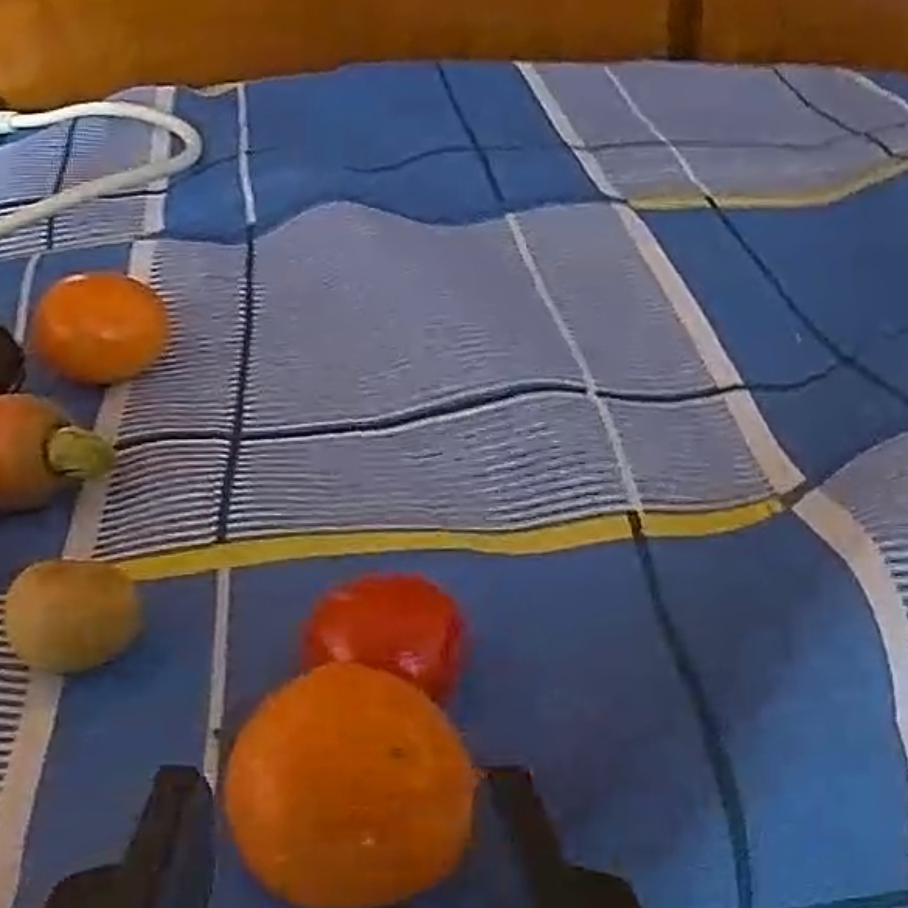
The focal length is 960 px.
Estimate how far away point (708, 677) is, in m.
0.172
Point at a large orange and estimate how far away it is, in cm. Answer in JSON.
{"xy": [348, 781], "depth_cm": 14.1}
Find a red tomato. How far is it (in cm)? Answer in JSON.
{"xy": [401, 627], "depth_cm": 17.4}
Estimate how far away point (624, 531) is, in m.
0.210
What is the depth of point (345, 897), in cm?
14.2
